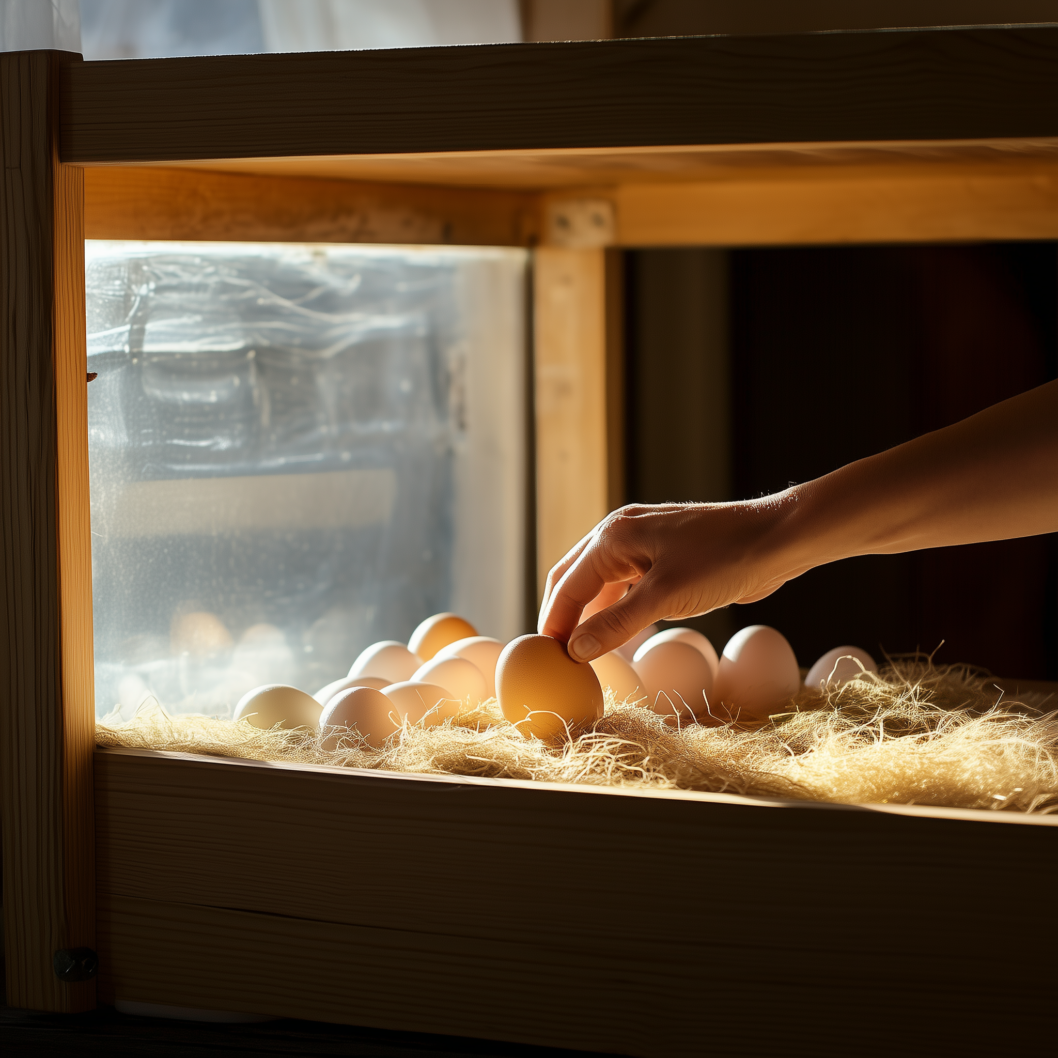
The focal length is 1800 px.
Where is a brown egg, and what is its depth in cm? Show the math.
Pixel: (546, 688)
Opposite edges: (500, 654), (589, 722)
Apparent size = sqrt((589 - 500)**2 + (722 - 654)**2) = 112 px
Physical size ~ 5.2 cm
Distance from the camera = focal length * physical size / apparent size = 1800 * 5.2 / 112 = 83.6 cm
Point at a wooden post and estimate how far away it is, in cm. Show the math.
Pixel: (575, 395)
Opposite edges: (540, 592), (581, 250)
Apparent size = sqrt((581 - 540)**2 + (592 - 250)**2) = 344 px
Physical size ~ 22.5 cm
Distance from the camera = focal length * physical size / apparent size = 1800 * 22.5 / 344 = 117.7 cm
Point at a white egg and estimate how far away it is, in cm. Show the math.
Pixel: (756, 674)
Opposite edges: (730, 716), (780, 632)
Apparent size = sqrt((780 - 730)**2 + (716 - 632)**2) = 98 px
Physical size ~ 5.1 cm
Distance from the camera = focal length * physical size / apparent size = 1800 * 5.1 / 98 = 93.7 cm
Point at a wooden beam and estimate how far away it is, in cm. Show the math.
Pixel: (297, 211)
Opposite edges: (84, 201), (535, 220)
Apparent size = sqrt((535 - 84)**2 + (220 - 201)**2) = 451 px
Physical size ~ 24.6 cm
Distance from the camera = focal length * physical size / apparent size = 1800 * 24.6 / 451 = 98.2 cm
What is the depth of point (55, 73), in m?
0.78
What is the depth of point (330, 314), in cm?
102.9
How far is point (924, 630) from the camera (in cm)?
116.9
